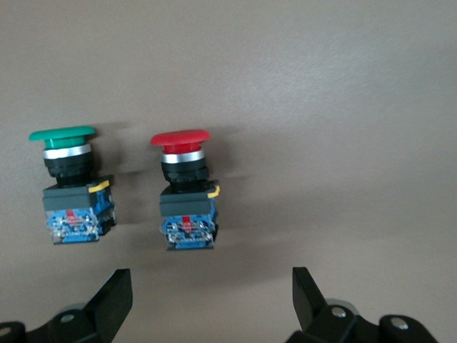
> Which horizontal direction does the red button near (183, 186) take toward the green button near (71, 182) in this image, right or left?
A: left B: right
A
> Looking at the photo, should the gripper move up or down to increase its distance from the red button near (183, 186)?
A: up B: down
B
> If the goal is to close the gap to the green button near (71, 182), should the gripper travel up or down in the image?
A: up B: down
A
